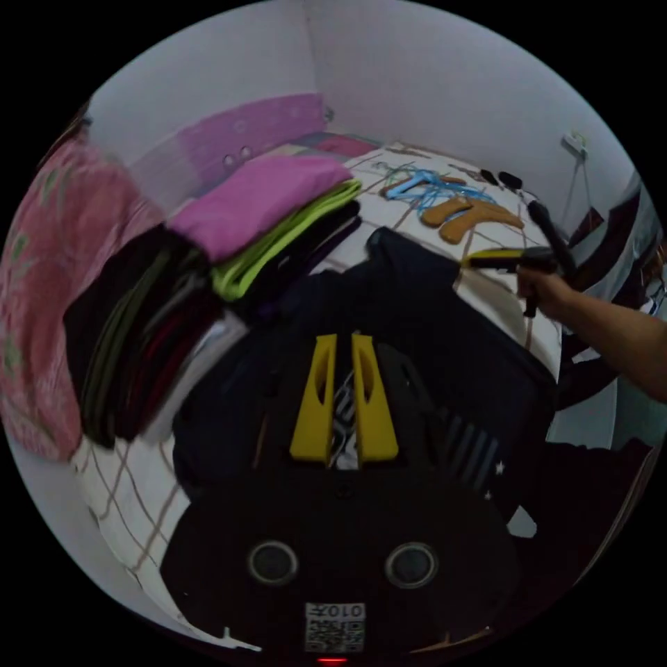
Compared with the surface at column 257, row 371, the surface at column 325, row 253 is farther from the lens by 114 mm.
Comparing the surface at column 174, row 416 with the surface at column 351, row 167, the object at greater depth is the surface at column 351, row 167.
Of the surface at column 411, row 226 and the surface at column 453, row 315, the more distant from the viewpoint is the surface at column 411, row 226.
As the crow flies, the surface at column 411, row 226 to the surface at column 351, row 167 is 590 mm.
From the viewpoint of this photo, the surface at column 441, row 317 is 324 mm away.
